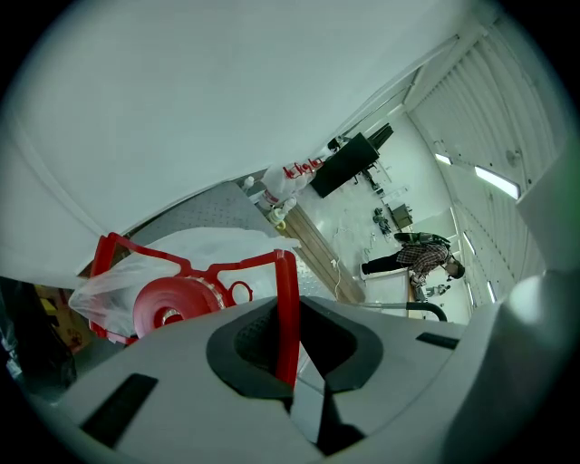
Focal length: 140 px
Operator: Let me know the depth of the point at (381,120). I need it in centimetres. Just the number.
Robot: 305.0
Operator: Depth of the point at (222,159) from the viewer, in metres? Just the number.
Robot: 0.587
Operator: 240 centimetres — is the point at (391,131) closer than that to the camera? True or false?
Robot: False
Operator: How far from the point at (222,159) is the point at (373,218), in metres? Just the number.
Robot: 3.923
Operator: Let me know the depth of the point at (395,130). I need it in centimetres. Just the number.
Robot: 325.6
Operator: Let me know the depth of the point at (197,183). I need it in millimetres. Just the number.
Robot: 582
